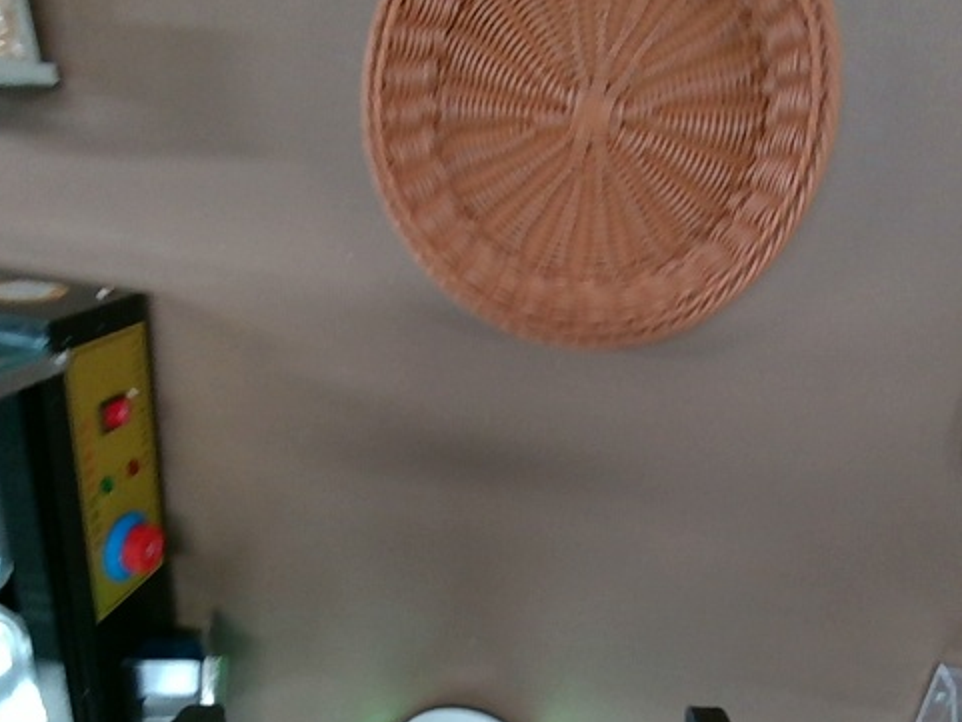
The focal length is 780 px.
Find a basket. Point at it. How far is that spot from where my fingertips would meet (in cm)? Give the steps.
Where the fingertips would meet: pixel (462, 719), depth ≈ 16.3 cm
Basket: pixel (599, 149), depth ≈ 52.7 cm
Ahead = object depth - fingertip depth = 52.7 - 16.3 = 36.4 cm
Right of the fingertips ≈ 6.6 cm
Down from the fingertips ≈ -27.1 cm
Total distance = √(ahead² + right² + down²) = √(36.4² + 6.6² + (-27.1)²) = 45.9 cm
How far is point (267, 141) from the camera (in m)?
0.566
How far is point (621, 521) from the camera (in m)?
0.646
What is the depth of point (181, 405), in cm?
66.6
